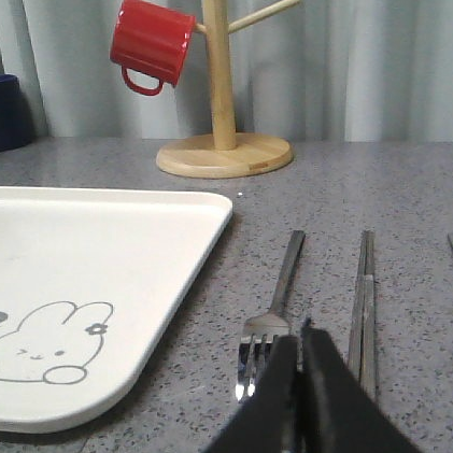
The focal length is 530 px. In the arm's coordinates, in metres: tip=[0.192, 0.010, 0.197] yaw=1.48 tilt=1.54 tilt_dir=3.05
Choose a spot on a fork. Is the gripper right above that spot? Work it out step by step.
Fork: pixel (270, 321)
Where the gripper would land: below the picture
Gap right in the picture ≈ -0.018 m
Gap up in the picture ≈ 0.136 m
Picture right, in the arm's axes = (cos(yaw), sin(yaw)) = (cos(1.48), sin(1.48)) = (0.091, 0.996)
Picture up, in the arm's axes = (-sin(yaw), cos(yaw)) = (-0.996, 0.091)
Move = gap right · picture right + gap up · picture up = -0.018 · (0.091, 0.996) + 0.136 · (-0.996, 0.091) = (-0.137, -0.006) m
New position = tip + move = (0.192, 0.010) + (-0.137, -0.006) = (0.055, 0.004) m
Distance to move = √((-0.137)² + (-0.006)²) = 0.137 m
Lined up (within 0.02 m)? 0.137 ≥ 0.02, so no
